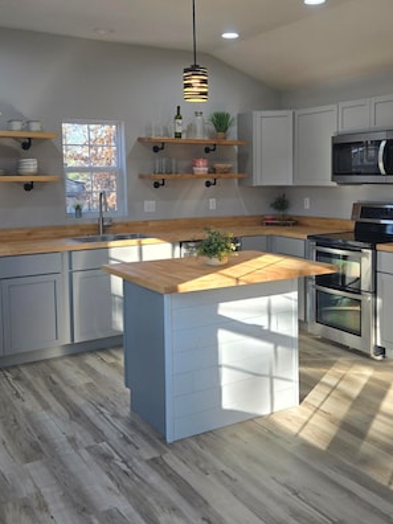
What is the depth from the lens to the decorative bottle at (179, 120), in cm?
554.7
